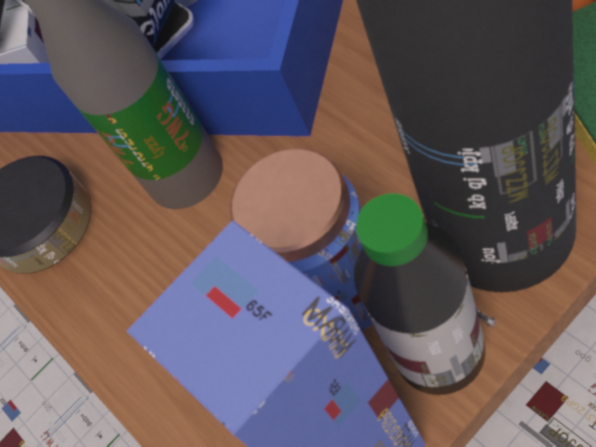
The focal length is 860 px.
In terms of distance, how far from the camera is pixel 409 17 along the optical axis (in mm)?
326

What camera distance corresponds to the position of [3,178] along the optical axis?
2.069 feet

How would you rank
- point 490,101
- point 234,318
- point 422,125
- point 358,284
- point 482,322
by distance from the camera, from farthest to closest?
point 482,322, point 358,284, point 422,125, point 490,101, point 234,318

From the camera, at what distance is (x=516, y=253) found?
473 mm

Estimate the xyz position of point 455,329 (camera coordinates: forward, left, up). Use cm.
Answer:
(42.8, -7.9, -5.3)

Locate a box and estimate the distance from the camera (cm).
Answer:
(272, 352), 32.2 cm

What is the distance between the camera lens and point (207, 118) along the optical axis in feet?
2.041

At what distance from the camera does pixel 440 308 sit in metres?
0.402

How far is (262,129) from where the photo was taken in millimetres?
620

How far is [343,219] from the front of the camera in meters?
0.440

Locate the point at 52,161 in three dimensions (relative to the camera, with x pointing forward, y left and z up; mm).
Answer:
(625, 179, 45)

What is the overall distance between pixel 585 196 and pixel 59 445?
1.042 m

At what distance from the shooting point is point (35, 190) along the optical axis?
61.5cm

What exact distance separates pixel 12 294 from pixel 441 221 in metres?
0.328

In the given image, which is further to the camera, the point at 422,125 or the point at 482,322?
the point at 482,322

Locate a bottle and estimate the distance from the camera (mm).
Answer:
[418,296], 396 mm

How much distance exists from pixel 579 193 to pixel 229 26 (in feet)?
1.020

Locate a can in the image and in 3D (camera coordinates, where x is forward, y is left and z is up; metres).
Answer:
[30,214], at (0.605, 0.189, 0.006)

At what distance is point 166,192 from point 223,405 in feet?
0.982

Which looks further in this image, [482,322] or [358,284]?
[482,322]
